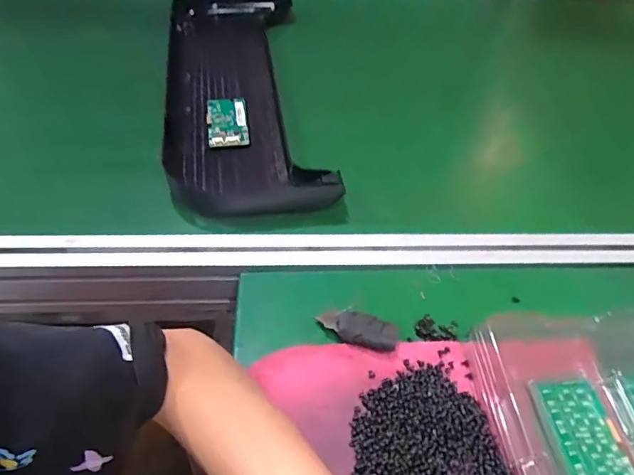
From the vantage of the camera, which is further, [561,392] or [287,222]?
[287,222]

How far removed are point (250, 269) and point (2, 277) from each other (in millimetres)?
245

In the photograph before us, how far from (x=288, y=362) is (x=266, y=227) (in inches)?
6.38

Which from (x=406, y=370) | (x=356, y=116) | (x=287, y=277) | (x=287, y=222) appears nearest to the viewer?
(x=406, y=370)

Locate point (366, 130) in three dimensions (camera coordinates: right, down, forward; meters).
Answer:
(0.117, -0.251, 1.148)

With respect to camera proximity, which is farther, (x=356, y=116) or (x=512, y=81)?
(x=356, y=116)

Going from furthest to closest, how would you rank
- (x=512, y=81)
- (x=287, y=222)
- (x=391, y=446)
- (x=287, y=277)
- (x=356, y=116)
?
(x=356, y=116) > (x=512, y=81) > (x=287, y=222) > (x=287, y=277) > (x=391, y=446)

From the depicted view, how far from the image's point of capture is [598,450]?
351 mm

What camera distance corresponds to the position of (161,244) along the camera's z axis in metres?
0.498

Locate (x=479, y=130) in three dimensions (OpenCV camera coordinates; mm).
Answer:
(356, -235, 1076)

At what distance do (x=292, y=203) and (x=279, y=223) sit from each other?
27mm

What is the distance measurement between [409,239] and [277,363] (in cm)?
20.0

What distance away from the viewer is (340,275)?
476mm

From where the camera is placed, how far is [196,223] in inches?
20.40

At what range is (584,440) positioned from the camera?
0.356 meters

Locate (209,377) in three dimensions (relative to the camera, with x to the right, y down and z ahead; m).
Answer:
(-0.071, 0.092, 0.324)

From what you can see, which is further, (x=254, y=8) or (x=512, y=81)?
(x=512, y=81)

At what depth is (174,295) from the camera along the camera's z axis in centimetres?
51.6

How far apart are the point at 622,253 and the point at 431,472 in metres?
0.328

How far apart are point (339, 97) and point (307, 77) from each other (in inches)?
3.78

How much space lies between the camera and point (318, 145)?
3.792 feet

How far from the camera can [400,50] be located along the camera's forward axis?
101.1 centimetres

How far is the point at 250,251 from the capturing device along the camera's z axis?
49.9 cm
